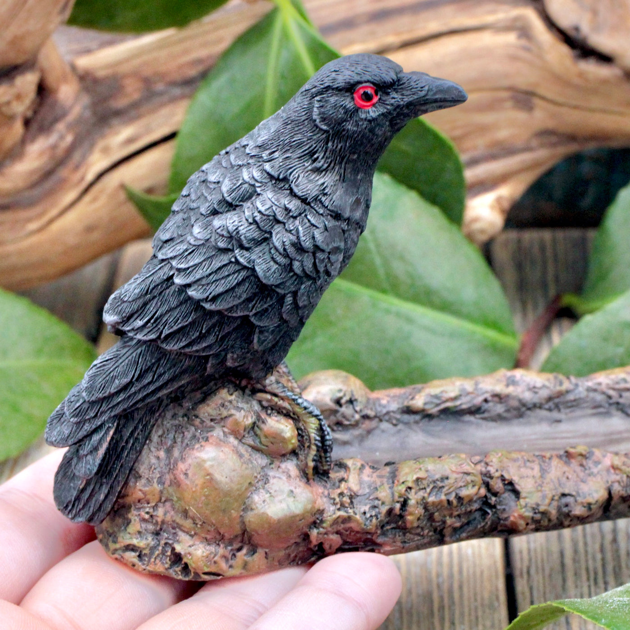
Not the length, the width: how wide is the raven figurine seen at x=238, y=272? Roughly 1.9 inches.
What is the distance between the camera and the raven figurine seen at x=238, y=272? The raven figurine seen at x=238, y=272 sits about 7.2 inches away.
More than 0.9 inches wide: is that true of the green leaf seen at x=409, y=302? Yep.
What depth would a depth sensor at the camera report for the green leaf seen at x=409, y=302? About 9.9 inches.
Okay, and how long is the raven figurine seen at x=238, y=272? That's around 3.9 inches.
